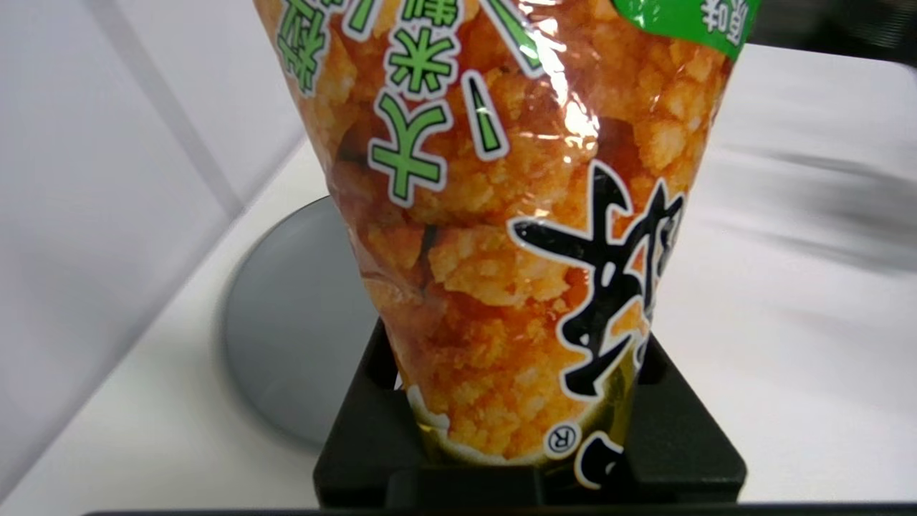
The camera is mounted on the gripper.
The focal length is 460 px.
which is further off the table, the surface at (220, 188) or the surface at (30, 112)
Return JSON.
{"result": "surface at (30, 112)"}

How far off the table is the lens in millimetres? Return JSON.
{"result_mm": 312}

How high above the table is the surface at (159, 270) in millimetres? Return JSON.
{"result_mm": 15}

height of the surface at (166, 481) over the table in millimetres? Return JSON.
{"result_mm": 0}

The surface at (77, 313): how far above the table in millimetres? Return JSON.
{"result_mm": 47}

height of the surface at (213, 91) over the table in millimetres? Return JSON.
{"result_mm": 95}

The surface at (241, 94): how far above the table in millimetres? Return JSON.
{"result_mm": 74}

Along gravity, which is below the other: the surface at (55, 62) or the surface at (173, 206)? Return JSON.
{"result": "surface at (173, 206)"}

